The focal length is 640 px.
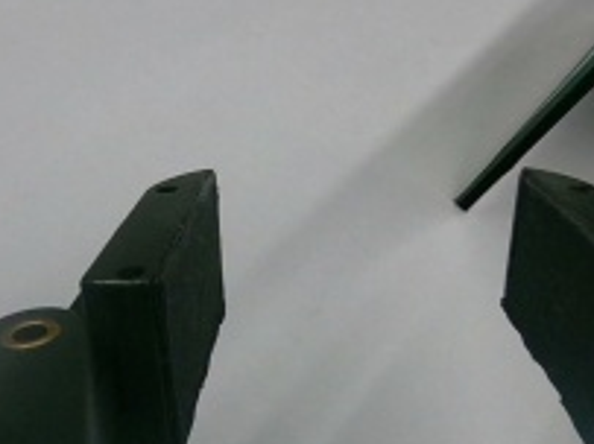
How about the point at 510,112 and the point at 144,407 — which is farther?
the point at 510,112

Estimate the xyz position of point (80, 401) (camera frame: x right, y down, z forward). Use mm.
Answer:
(-22, 19, 66)

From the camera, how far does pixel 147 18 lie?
24.4cm

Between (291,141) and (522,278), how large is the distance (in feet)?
0.410

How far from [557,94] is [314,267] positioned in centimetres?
12.9

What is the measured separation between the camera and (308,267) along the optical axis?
189 millimetres

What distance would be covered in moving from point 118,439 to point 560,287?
0.066m

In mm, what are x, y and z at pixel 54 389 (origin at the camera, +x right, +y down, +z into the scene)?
(-26, 18, 68)

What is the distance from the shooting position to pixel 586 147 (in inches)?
9.22

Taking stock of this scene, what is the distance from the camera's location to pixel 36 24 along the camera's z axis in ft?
0.771

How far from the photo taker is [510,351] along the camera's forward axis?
7.09 inches

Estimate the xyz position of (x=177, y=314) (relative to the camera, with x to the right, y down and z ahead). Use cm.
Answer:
(-1.6, 1.2, 8.5)

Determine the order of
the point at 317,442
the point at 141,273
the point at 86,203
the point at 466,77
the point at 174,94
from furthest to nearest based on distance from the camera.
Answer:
1. the point at 466,77
2. the point at 174,94
3. the point at 86,203
4. the point at 317,442
5. the point at 141,273

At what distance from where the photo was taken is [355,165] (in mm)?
215

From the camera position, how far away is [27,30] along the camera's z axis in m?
0.232

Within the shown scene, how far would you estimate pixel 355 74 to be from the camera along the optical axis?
0.241 metres

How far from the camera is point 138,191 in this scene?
197mm

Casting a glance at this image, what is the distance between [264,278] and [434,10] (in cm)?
15.3

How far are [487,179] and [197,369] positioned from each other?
15.0 cm

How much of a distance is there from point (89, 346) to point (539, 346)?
0.067m

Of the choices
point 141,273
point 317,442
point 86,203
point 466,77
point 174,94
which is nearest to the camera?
point 141,273
